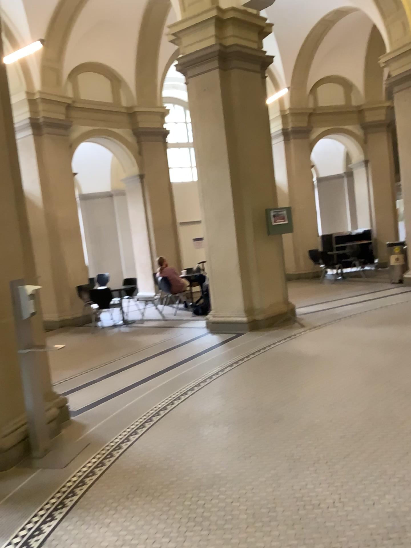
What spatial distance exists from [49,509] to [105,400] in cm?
180

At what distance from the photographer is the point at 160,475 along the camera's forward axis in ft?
9.67

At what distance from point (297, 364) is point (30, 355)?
2.79 metres

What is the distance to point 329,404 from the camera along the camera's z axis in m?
3.77

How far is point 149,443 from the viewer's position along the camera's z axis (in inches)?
135

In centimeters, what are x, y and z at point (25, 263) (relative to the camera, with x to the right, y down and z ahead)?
(-155, -8, 392)

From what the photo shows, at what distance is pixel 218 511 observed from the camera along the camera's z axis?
8.15 ft

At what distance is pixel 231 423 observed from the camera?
3.61 meters

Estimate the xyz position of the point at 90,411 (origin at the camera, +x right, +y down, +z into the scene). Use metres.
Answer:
(-1.08, 1.29, 4.25)

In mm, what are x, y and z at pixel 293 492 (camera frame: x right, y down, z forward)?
(490, 1240, 2582)

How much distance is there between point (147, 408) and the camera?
4.14 m

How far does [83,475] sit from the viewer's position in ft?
10.1

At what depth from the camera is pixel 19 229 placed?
12.5 feet

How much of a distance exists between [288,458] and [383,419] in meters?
0.87

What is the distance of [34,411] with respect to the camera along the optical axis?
343 centimetres

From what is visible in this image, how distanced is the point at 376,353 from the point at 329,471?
2.51 m

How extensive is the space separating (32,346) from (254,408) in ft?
6.23
